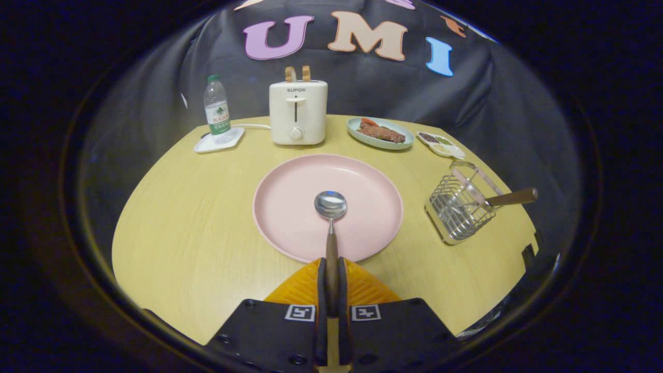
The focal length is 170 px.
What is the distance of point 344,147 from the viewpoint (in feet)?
1.287

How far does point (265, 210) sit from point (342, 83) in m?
0.698

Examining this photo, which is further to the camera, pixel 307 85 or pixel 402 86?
pixel 402 86

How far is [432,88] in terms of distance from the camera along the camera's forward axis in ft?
1.905

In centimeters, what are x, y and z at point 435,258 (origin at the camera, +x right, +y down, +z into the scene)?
(13.9, 10.5, 19.1)

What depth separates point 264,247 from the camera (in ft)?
0.604

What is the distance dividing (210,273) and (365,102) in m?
0.841

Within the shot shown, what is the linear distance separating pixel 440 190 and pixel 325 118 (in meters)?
0.282

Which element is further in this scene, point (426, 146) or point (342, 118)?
point (342, 118)

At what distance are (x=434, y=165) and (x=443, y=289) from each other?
1.157 feet

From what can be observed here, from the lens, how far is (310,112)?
0.995 feet

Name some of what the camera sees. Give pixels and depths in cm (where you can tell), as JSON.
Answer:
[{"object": "wire cutlery holder", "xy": [458, 207]}, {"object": "spoon", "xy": [331, 228]}, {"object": "pink plate", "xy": [290, 207], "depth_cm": 22.9}, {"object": "fork", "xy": [510, 197]}]

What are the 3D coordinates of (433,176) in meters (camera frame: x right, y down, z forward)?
(0.230, -0.046, 0.349)

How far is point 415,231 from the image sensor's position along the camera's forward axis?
0.742ft

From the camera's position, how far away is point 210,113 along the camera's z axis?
0.284 m

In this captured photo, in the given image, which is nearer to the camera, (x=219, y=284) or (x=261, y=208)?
(x=219, y=284)

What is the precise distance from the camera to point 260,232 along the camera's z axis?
0.175 metres

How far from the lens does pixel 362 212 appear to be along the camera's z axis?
237mm
